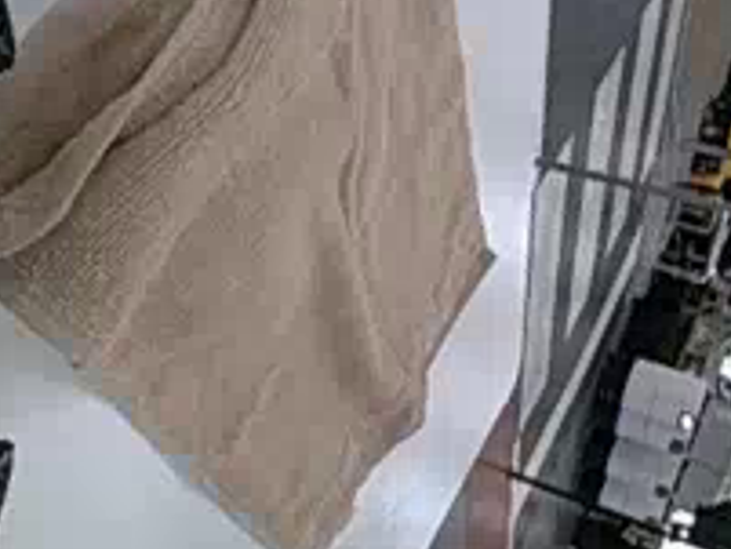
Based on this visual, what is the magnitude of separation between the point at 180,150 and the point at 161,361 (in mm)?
98

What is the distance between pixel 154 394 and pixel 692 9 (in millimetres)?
7250

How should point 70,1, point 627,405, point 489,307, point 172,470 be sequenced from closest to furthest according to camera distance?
point 70,1 → point 172,470 → point 489,307 → point 627,405

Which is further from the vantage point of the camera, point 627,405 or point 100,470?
point 627,405

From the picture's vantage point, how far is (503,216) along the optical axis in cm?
73.6

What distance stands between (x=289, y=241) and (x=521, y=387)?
195.37 inches

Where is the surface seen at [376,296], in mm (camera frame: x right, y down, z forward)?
(6, 14, 512)

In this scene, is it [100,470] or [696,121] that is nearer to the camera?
[100,470]

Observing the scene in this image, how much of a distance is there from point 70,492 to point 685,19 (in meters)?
7.066

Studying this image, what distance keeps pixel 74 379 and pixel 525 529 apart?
7347 millimetres

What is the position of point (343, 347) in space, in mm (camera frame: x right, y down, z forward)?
(-14, 44, 482)

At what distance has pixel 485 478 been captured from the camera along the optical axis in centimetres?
505.1

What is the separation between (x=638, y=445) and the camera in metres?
9.136

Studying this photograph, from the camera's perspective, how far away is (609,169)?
556.8 cm

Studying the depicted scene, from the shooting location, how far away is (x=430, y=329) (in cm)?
62.0

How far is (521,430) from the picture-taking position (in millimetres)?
5611

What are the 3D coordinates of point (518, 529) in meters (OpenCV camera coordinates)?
(1.272, 2.143, 6.761)

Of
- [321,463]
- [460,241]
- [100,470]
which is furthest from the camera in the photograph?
[460,241]

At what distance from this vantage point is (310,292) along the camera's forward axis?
43.5 cm

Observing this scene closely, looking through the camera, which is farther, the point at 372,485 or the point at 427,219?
the point at 372,485

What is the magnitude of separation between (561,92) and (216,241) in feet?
12.561

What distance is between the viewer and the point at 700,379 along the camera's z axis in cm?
854.8

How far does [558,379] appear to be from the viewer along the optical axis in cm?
631.1
